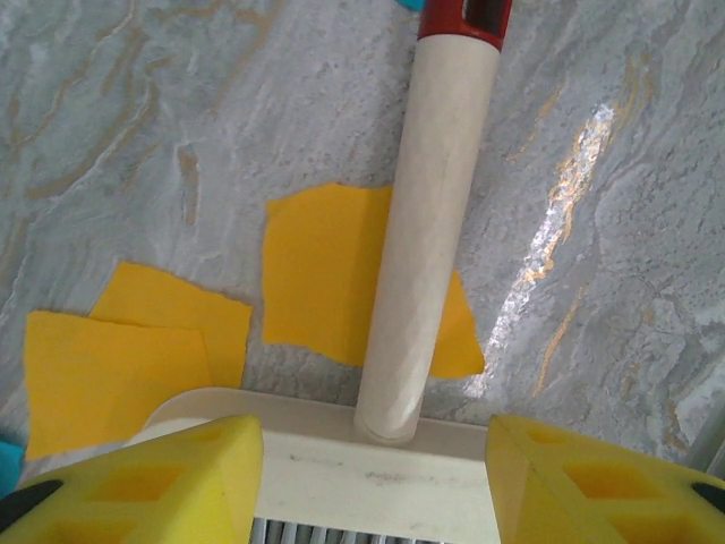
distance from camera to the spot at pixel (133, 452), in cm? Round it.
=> roughly 7 centimeters
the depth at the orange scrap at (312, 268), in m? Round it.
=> roughly 0.14 meters
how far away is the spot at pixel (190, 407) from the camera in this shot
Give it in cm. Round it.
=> roughly 14 centimeters
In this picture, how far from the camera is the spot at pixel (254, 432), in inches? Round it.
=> roughly 4 inches
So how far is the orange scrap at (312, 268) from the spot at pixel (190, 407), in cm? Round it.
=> roughly 6 centimeters
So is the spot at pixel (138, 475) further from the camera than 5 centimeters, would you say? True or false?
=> true
